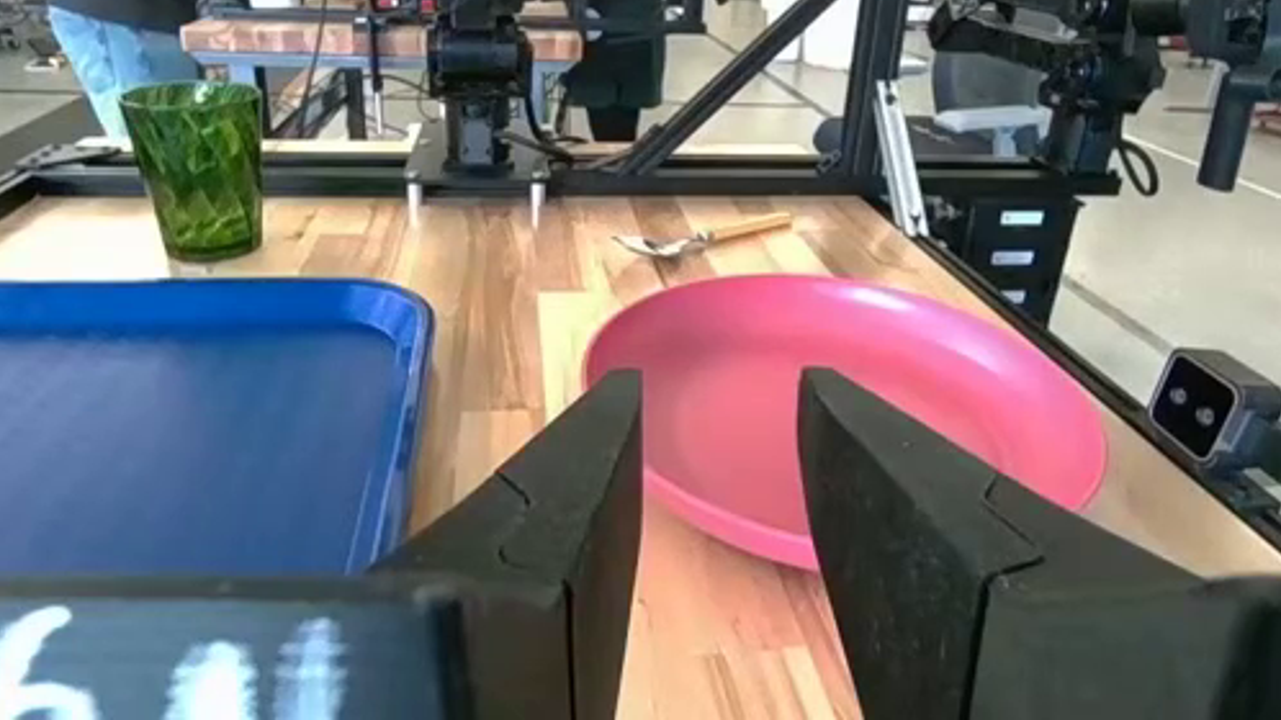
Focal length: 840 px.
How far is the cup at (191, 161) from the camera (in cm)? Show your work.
Real size ≈ 12.9 cm
Opposite edges: (191, 83), (191, 261)
Size in pixels = 261 − 83 = 178 px
Depth = focal length × real size ÷ size in pixels = 840 × 12.9 ÷ 178 = 60.9 cm
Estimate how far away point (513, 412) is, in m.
0.438
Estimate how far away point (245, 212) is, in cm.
61.1
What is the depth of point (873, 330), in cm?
51.0
